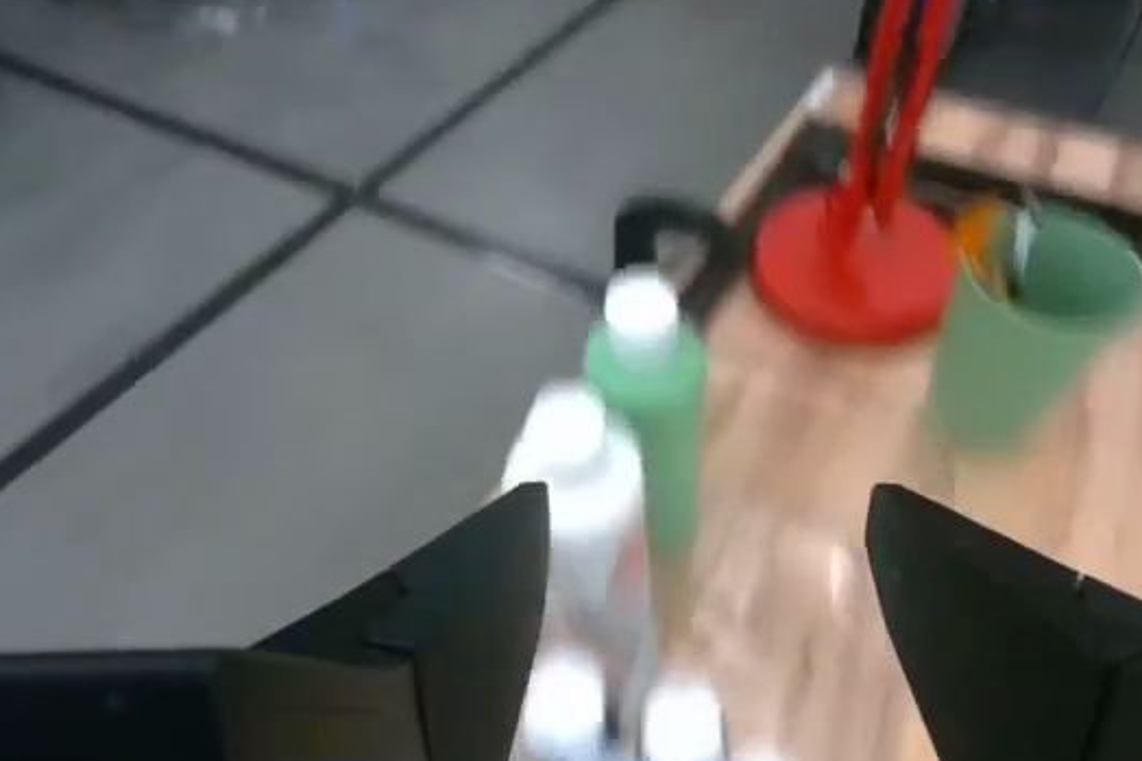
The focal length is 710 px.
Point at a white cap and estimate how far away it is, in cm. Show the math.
Location: (641, 295)
Opposite edges: (604, 313), (678, 313)
Apparent size = 678 - 604 = 74 px
Physical size ≈ 2.8 cm
Distance from the camera = focal length × physical size / apparent size = 710 × 2.8 / 74 = 26.9 cm
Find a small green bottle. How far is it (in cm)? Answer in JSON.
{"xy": [646, 352], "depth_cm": 26.9}
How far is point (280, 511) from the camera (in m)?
1.320
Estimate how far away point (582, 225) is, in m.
1.854
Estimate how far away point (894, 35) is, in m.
0.381
